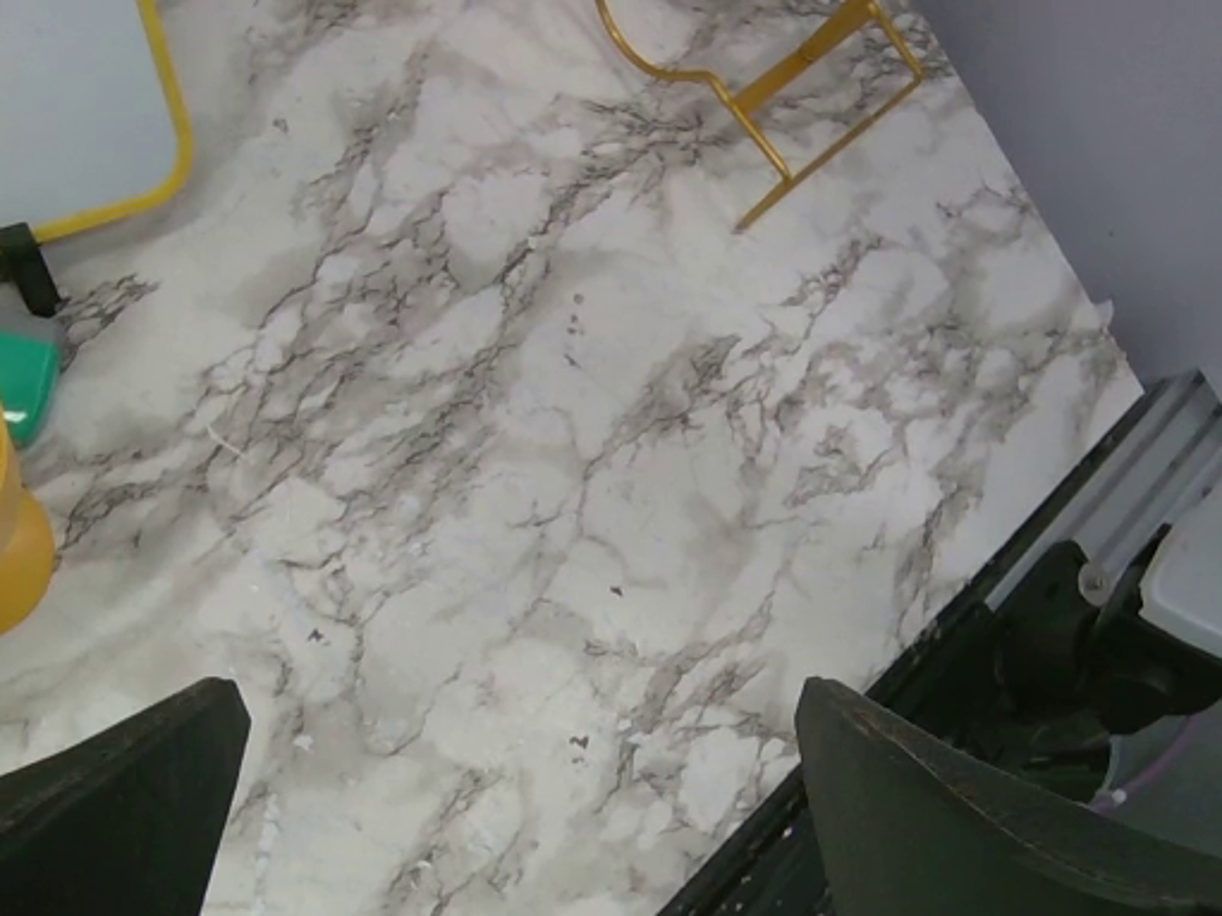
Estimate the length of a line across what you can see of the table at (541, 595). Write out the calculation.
Physical size ≈ 40.8 cm
Edge pixels: (146, 225), (759, 799)
Apparent size = sqrt((759 - 146)^2 + (799 - 225)^2) = 840 px
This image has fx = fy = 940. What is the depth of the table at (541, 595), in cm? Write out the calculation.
Distance = focal length * physical size / apparent size = 940 * 40.8 / 840 = 45.7 cm
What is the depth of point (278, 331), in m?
0.430
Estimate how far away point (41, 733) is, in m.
0.368
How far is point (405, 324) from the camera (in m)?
0.456
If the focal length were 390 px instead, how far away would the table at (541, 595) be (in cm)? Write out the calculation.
Distance = focal length * physical size / apparent size = 390 * 40.8 / 840 = 18.9 cm
